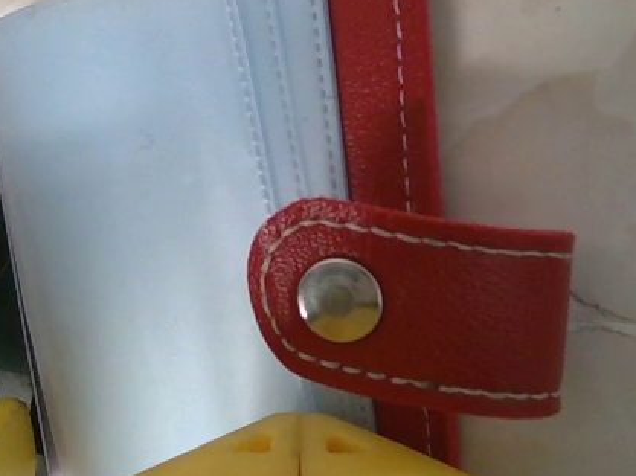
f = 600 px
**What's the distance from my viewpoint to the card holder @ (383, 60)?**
about 78 mm

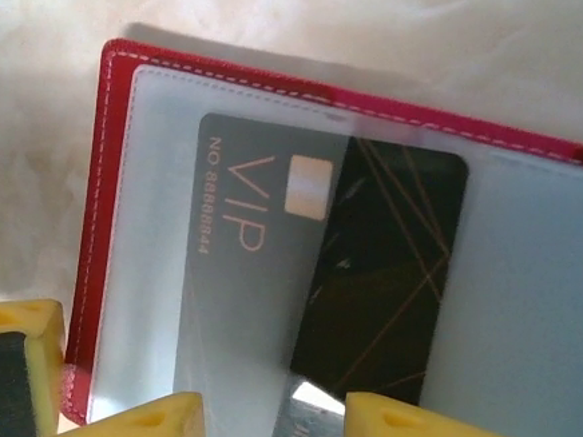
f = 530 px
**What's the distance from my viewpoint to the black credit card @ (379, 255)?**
about 100 mm

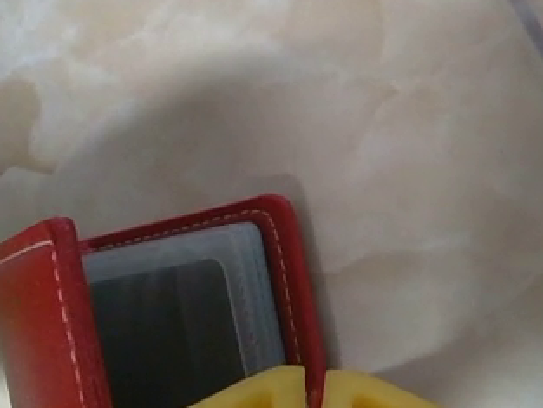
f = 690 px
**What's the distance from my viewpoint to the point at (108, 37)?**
about 162 mm

